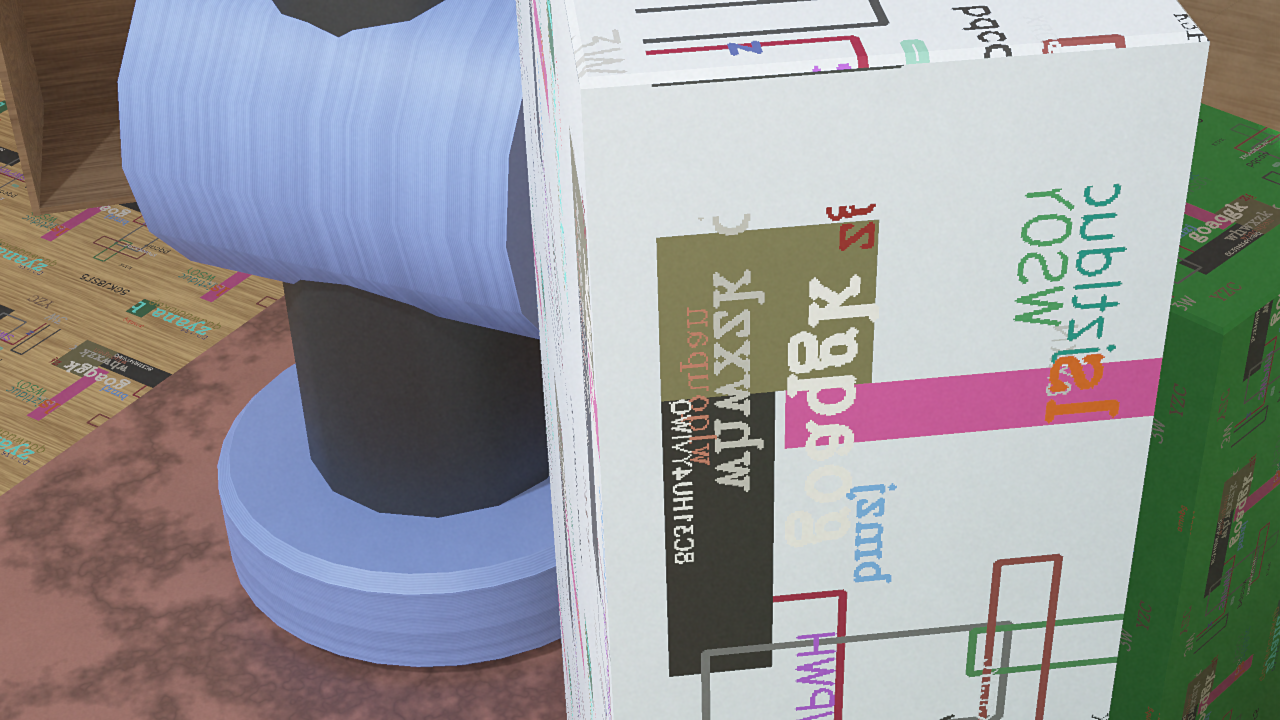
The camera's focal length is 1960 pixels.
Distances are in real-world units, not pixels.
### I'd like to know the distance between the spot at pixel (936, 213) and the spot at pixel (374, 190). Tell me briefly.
Somewhere around 301 millimetres.

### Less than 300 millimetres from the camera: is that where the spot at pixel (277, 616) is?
no

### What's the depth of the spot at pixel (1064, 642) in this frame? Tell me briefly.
Close to 229 millimetres.

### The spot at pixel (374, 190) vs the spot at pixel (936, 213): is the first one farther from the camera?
yes

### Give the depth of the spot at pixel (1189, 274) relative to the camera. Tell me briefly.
Roughly 347 millimetres.

